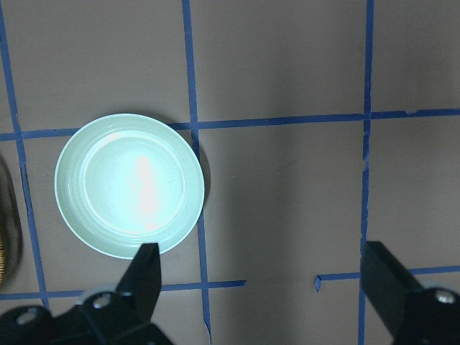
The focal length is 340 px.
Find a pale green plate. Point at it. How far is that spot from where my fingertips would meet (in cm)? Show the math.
Where the fingertips would meet: pixel (259, 252), depth: about 15.9 cm
Pale green plate: pixel (130, 185), depth: about 46.4 cm
Ahead = object depth - fingertip depth = 46.4 - 15.9 = 30.5 cm
Right of the fingertips: about -15.6 cm
Down from the fingertips: about -1.9 cm
Total distance = sqrt(ahead^2 + right^2 + down^2) = sqrt(30.5^2 + (-15.6)^2 + (-1.9)^2) = 34.3 cm
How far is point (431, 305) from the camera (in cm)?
9.9
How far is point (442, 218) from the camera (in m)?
0.50
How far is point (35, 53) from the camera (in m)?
0.43
